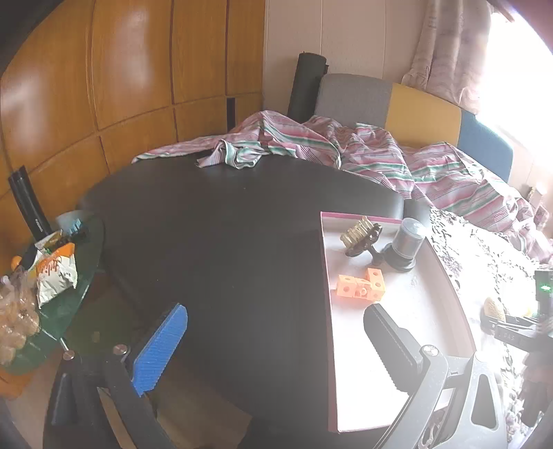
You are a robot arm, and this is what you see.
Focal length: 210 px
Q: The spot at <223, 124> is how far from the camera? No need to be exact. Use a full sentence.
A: Along the camera's viewing axis, the spot at <223, 124> is 1084 mm out.
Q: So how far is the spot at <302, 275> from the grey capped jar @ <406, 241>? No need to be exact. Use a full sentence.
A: Measured in 3D, the distance from the spot at <302, 275> to the grey capped jar @ <406, 241> is 155 mm.
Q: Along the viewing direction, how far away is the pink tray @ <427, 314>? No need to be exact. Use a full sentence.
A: The pink tray @ <427, 314> lies at roughly 218 mm from the camera.
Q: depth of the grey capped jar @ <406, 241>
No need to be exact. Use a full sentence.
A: The depth of the grey capped jar @ <406, 241> is 256 mm.
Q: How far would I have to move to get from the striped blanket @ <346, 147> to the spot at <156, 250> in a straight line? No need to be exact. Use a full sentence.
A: Measured in 3D, the distance from the striped blanket @ <346, 147> to the spot at <156, 250> is 700 mm.
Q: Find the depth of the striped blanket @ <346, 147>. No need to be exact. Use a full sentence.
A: The distance from the camera to the striped blanket @ <346, 147> is 700 mm.
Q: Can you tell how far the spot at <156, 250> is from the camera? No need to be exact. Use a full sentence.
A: Seen from the camera, the spot at <156, 250> lies at a depth of 305 mm.
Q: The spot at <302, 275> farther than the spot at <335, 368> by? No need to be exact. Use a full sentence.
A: Relative to the spot at <335, 368>, the spot at <302, 275> is further back by 124 mm.
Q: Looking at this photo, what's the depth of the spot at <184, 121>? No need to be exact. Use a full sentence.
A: The distance between the lens and the spot at <184, 121> is 855 mm.
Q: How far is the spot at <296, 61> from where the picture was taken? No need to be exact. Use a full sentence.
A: From the viewpoint of this photo, the spot at <296, 61> is 1008 mm away.
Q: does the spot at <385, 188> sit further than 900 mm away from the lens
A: no
